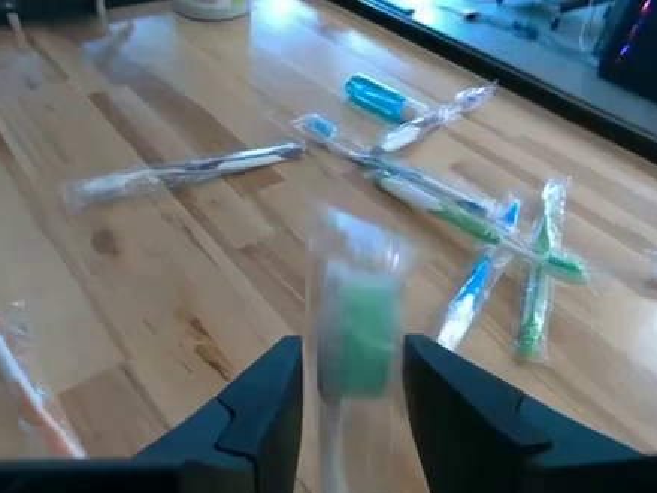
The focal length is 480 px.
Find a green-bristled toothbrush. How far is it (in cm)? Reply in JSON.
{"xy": [559, 263], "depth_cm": 32.5}
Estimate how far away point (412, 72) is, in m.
0.579
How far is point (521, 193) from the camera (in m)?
0.422
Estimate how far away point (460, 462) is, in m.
0.074
